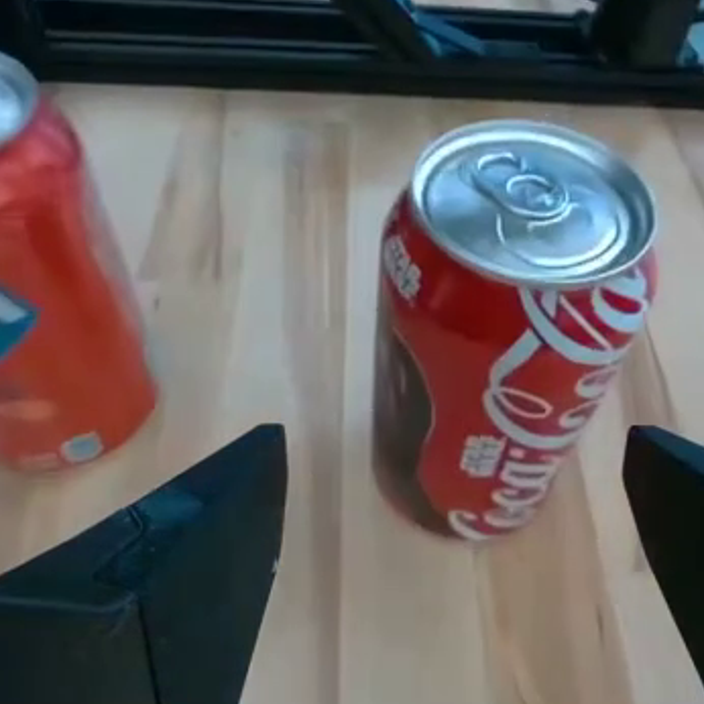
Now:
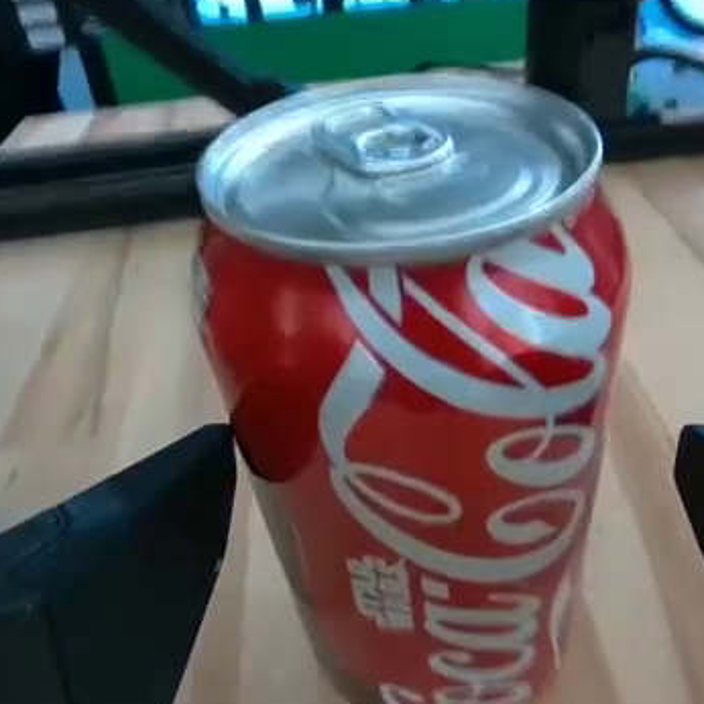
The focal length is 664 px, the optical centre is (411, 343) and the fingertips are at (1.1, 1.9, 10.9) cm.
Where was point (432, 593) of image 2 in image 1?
[513, 455]
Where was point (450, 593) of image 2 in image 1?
[524, 455]
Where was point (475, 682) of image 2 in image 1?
[510, 507]
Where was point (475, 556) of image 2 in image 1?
[546, 435]
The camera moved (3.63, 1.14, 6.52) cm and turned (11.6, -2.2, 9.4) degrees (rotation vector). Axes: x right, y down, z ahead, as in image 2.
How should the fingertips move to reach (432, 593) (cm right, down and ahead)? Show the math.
Match in image 1: (513, 455)
Lens distortion: small
With the camera's turn undone = (513, 455) rotated by (-11.6, 2.2, -9.4) degrees = (575, 579)
Parallax in x = 575 − 432 = 143 px
Pixels from centre = 575 − 411 = 164 px
Depth = (focal length × move right − pixels from centre × move ahead) / parallax = (664 × 3.63 − 164 × 6.52) / 143 = (2410.32 − 1069.28) / 143 = 1341.04 / 143 = 9.4 cm
Right of the camera = (x − centre x) × depth / focal length = (432 − 411) × 9.4 / 664 = 0.3 cm
Down from the camera = (y − centre y) × depth / focal length = (593 − 343) × 9.4 / 664 = 3.5 cm
From the fingertips = (right, down, depth) − fingertips = (0.3, 3.5, 9.4) − (1.1, 1.9, 10.9) = (-0.8, 1.6, -1.5) cm
If I closed now, would that point be between the fingertips? maybe
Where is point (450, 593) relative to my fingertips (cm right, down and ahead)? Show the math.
Match in image 1: (524, 455)
Lens distortion: small
With the camera's turn undone = (524, 455) rotated by (-11.6, 2.2, -9.4) degrees = (587, 577)
Parallax in x = 587 − 450 = 137 px
Pixels from centre = 587 − 411 = 176 px
Depth = (focal length × move right − pixels from centre × move ahead) / parallax = (664 × 3.63 − 176 × 6.52) / 137 = (2410.32 − 1147.52) / 137 = 1262.8 / 137 = 9.2 cm
Right of the camera = (x − centre x) × depth / focal length = (450 − 411) × 9.2 / 664 = 0.5 cm
Down from the camera = (y − centre y) × depth / focal length = (593 − 343) × 9.2 / 664 = 3.5 cm
From the fingertips = (right, down, depth) − fingertips = (0.5, 3.5, 9.2) − (1.1, 1.9, 10.9) = (-0.6, 1.6, -1.7) cm
If I closed now, would that point be between the fingertips? yes
